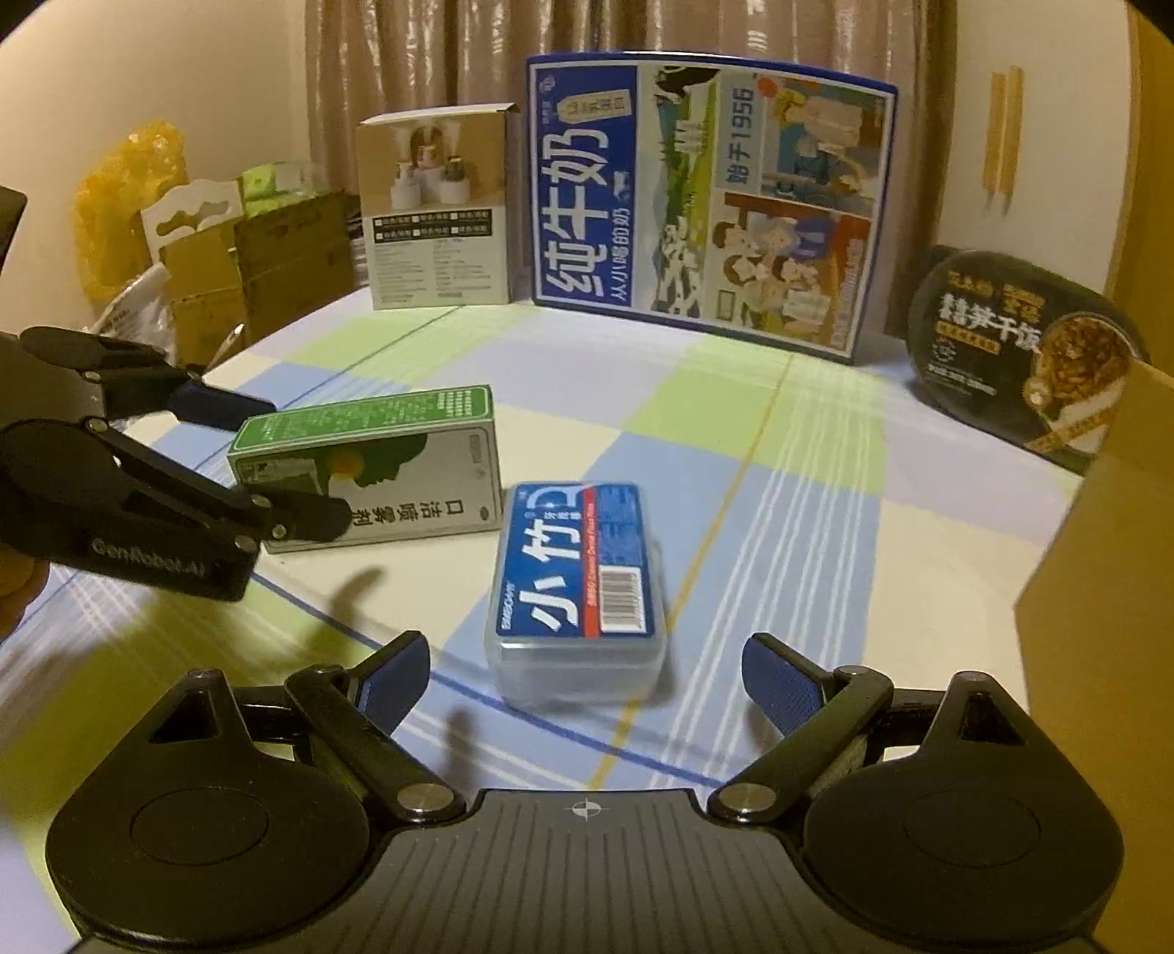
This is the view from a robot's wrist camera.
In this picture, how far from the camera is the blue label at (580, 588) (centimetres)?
Depth: 17.1 centimetres.
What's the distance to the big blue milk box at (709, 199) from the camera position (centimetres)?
Roughly 35.2 centimetres.
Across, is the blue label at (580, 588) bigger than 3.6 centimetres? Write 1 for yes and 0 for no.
1
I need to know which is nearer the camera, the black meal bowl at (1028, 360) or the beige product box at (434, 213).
It looks like the black meal bowl is nearer.
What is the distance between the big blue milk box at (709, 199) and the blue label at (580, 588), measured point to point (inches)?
Looks like 12.8 inches.
